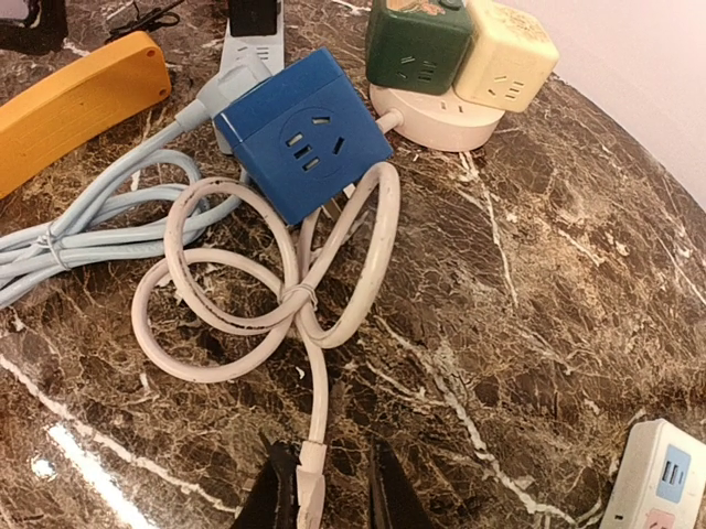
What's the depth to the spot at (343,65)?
Around 27.4 cm
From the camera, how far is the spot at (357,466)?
Around 16.7 cm
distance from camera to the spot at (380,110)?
Around 24.9 cm
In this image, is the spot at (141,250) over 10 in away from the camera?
Nope
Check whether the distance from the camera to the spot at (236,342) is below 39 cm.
Yep
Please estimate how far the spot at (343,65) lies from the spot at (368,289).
Around 22.2 cm
